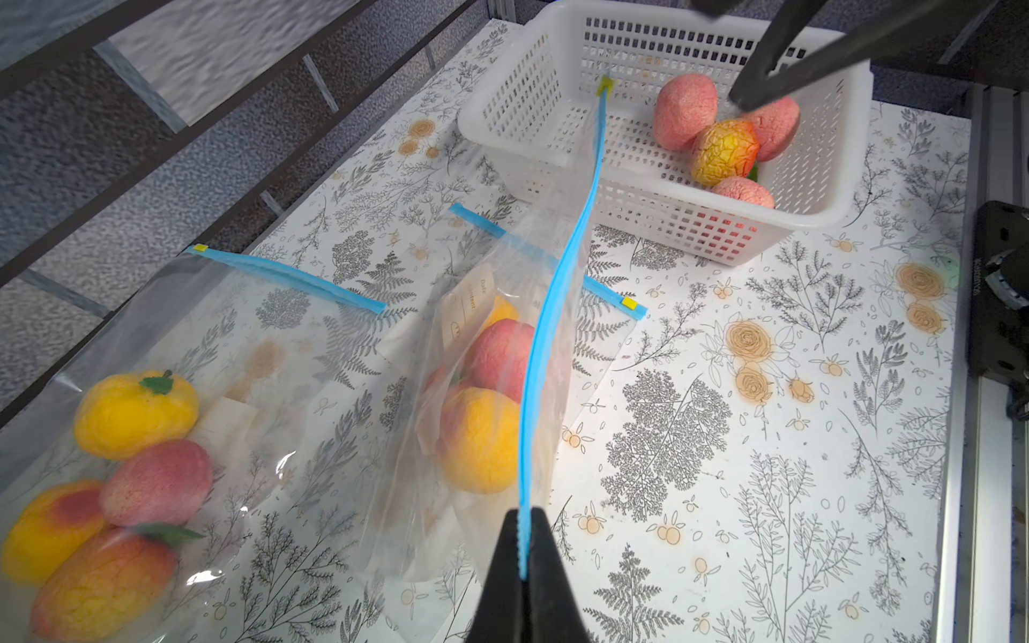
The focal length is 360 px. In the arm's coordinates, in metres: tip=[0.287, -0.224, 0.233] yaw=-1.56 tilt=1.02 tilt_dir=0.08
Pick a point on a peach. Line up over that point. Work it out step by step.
Peach: pixel (155, 490)
Where the gripper would land: (555, 544)
Error right in the picture ≈ -0.297 m
Error up in the picture ≈ 0.034 m
Picture right, in the arm's axes = (cos(yaw), sin(yaw)) = (cos(-1.56), sin(-1.56)) = (0.011, -1.000)
Picture up, in the arm's axes = (-sin(yaw), cos(yaw)) = (1.000, 0.011)
Move = error right * picture right + error up * picture up = -0.297 * (0.011, -1.000) + 0.034 * (1.000, 0.011) = (0.031, 0.297) m
New position = tip + move = (0.287, -0.224) + (0.031, 0.297) = (0.318, 0.073) m
Length of the move = sqrt(0.031^2 + 0.297^2) = 0.299 m
Lined up already (within 0.02 m)? 0.299 >= 0.02, so no
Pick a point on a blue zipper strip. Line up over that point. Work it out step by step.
Blue zipper strip: pixel (280, 273)
Where the gripper would land: (555, 544)
Error right in the picture ≈ -0.289 m
Error up in the picture ≈ 0.245 m
Picture right, in the arm's axes = (cos(yaw), sin(yaw)) = (cos(-1.56), sin(-1.56)) = (0.011, -1.000)
Picture up, in the arm's axes = (-sin(yaw), cos(yaw)) = (1.000, 0.011)
Move = error right * picture right + error up * picture up = -0.289 * (0.011, -1.000) + 0.245 * (1.000, 0.011) = (0.242, 0.292) m
New position = tip + move = (0.287, -0.224) + (0.242, 0.292) = (0.529, 0.068) m
Length of the move = sqrt(0.242^2 + 0.292^2) = 0.379 m
Lined up already (within 0.02 m)? 0.379 >= 0.02, so no
